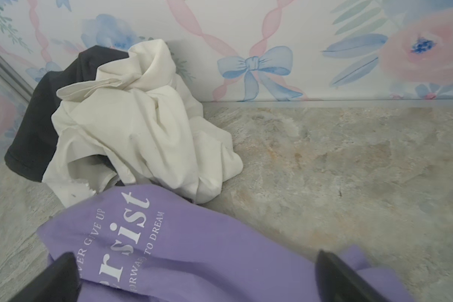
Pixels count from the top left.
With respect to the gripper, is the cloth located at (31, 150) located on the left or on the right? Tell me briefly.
Left, I think.

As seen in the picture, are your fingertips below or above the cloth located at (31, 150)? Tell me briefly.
In the picture, the fingertips are below the cloth located at (31, 150).

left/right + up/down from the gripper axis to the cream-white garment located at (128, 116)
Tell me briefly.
Go 9.1 centimeters left and 5.8 centimeters down.

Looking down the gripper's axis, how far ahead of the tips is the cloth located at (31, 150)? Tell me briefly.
Around 28.7 centimeters to go.

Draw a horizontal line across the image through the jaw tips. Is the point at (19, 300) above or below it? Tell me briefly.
The point at (19, 300) appears below the jaw tips in the image.

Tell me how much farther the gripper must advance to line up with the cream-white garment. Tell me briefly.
I'd say 24.6 centimeters.

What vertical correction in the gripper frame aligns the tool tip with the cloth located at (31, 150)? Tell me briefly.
It's 13.4 centimeters down in the gripper's frame.

